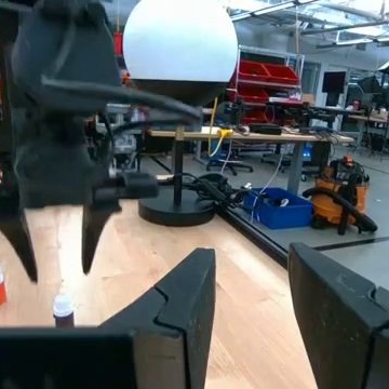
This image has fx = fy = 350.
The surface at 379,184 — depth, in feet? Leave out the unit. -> 14.3
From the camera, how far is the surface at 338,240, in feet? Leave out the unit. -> 8.7
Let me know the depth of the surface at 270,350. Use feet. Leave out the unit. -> 1.1
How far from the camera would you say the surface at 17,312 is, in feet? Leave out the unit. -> 1.3
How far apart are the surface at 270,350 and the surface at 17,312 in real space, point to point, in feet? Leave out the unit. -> 0.9
